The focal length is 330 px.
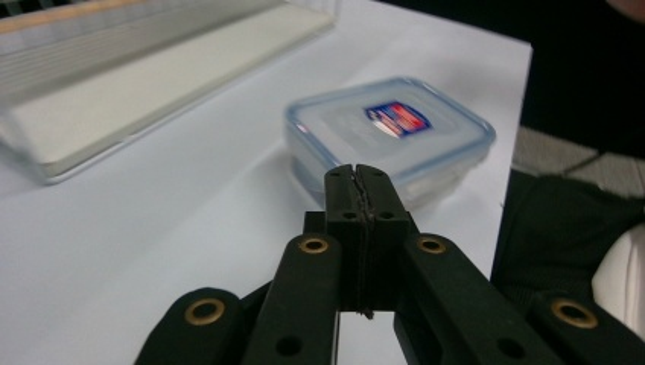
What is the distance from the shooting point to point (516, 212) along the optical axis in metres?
0.304

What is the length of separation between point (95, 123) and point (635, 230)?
430 millimetres

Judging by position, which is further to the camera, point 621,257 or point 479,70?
point 479,70

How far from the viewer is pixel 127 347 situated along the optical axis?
14.8cm

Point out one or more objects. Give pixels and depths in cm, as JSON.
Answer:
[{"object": "box", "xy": [390, 137], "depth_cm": 20.3}]

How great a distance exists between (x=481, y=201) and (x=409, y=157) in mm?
88

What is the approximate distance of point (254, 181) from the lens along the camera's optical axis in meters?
0.231

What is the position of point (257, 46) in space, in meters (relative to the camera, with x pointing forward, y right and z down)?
(0.362, -0.071, -0.150)

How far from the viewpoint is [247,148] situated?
25.5cm

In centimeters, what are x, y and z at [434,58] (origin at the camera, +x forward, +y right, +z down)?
(42.1, 14.3, -15.9)

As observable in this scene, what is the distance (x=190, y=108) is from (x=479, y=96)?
0.974 ft

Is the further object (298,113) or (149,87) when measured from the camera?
(149,87)

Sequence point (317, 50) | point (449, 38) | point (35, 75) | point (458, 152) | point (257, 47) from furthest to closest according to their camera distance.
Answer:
point (449, 38)
point (317, 50)
point (257, 47)
point (35, 75)
point (458, 152)

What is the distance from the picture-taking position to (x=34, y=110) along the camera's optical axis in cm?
23.9

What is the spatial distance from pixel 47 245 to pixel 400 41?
43.8 cm

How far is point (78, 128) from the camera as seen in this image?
23.1 centimetres

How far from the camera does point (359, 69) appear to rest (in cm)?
37.6

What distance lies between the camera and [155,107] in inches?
10.22
